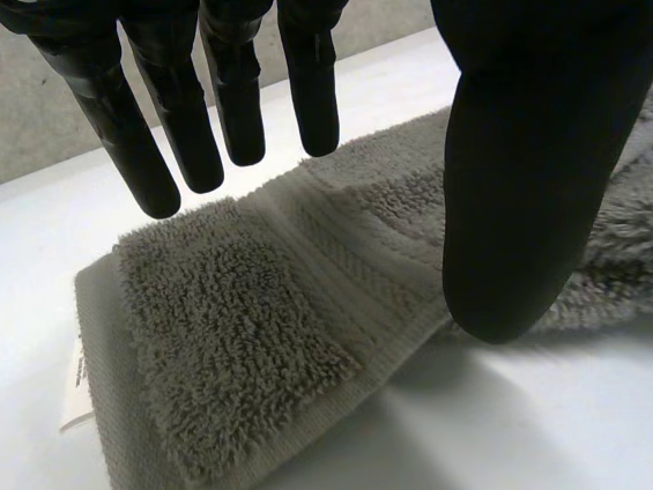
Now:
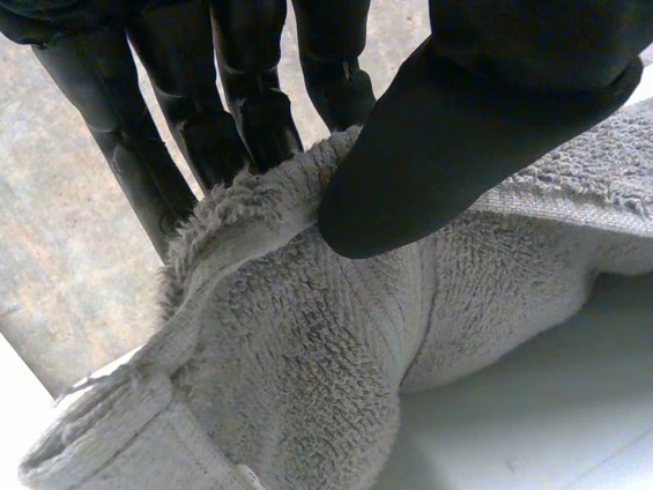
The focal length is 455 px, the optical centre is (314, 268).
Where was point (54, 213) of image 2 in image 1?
out of view
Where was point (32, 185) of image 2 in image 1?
out of view
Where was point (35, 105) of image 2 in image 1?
out of view
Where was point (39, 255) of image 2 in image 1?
out of view
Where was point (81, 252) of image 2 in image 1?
out of view
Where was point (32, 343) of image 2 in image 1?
out of view
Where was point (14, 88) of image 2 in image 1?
out of view
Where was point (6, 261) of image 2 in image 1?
out of view
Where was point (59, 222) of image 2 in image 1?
out of view
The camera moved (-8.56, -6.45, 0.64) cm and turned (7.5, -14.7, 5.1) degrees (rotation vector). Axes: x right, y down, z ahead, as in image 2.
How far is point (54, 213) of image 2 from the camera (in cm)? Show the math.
Same point in image 1: out of view, so can't triangulate
Depth by eye ≈ 62.5 cm
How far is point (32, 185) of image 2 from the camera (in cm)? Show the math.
Same point in image 1: out of view, so can't triangulate
Depth by eye ≈ 61.1 cm
